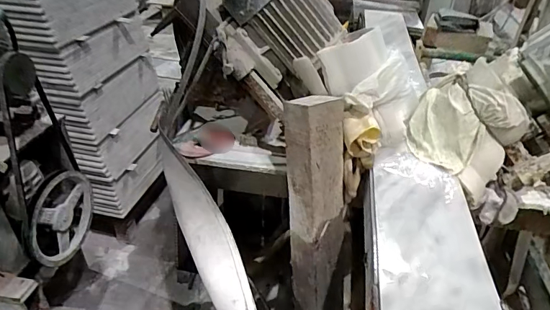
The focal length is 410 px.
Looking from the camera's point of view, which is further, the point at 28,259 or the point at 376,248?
the point at 28,259

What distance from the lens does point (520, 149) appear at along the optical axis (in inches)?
30.83

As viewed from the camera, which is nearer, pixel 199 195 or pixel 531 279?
pixel 199 195

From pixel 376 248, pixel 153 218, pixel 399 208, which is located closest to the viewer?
pixel 376 248

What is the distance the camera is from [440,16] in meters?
1.714

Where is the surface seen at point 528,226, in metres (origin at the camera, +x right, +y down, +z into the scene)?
(0.588, 0.164, 0.944)

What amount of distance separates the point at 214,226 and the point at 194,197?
0.266ft

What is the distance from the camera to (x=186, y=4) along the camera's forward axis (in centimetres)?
70.7

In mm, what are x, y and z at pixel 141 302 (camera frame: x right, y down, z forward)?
(-418, 461, 1276)

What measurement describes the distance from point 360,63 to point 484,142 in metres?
0.291

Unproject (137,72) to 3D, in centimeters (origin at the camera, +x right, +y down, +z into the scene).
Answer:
(-44.3, -26.6, 131.7)

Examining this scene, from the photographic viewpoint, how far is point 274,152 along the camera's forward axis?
88.8 centimetres

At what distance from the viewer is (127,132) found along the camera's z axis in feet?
4.200

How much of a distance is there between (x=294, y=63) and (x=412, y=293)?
437mm

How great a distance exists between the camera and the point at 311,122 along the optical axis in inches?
27.55

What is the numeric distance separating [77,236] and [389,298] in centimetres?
71.1

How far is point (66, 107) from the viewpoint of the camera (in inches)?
42.58

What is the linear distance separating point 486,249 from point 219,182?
1065 mm

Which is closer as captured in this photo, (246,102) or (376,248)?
(376,248)

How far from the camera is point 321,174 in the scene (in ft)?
2.425

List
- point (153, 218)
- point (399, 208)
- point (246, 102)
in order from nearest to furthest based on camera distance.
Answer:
point (399, 208)
point (246, 102)
point (153, 218)

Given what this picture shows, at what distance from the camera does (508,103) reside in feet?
2.320

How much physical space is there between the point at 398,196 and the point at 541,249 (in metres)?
1.008
